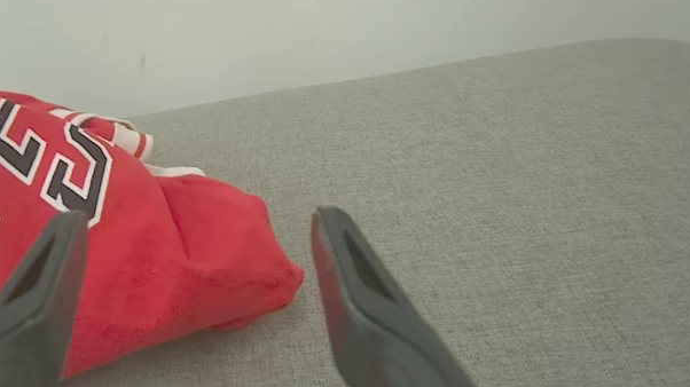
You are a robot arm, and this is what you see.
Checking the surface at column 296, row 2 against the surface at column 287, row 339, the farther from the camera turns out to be the surface at column 296, row 2.
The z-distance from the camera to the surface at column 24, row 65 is 0.562 m.
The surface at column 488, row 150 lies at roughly 0.332 m from the camera.
